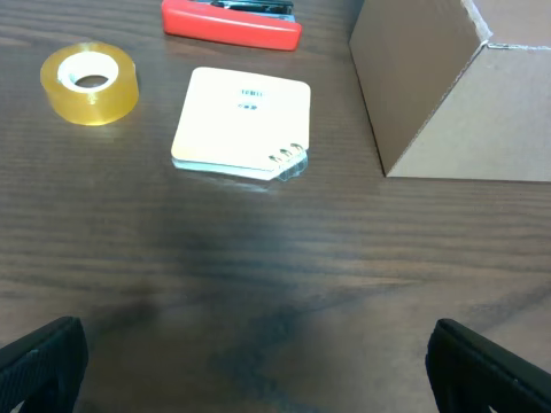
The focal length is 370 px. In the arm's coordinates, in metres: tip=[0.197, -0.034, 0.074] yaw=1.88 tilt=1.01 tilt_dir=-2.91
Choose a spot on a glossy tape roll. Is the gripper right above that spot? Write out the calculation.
Glossy tape roll: pixel (88, 104)
Where the gripper would land: (226, 379)
Gap right in the picture ≈ -0.090 m
Gap up in the picture ≈ 0.146 m
Picture right, in the arm's axes = (cos(yaw), sin(yaw)) = (cos(1.88), sin(1.88)) = (-0.304, 0.953)
Picture up, in the arm's axes = (-sin(yaw), cos(yaw)) = (-0.953, -0.304)
Move = gap right × picture right + gap up × picture up = -0.090 × (-0.304, 0.953) + 0.146 × (-0.953, -0.304) = (-0.112, -0.130) m
Goal = tip + move = (0.197, -0.034) + (-0.112, -0.130) = (0.085, -0.164) m
Length of the move = √((-0.112)² + (-0.130)²) = 0.172 m
Lined up (within 0.02 m)? 0.172 ≥ 0.02, so no
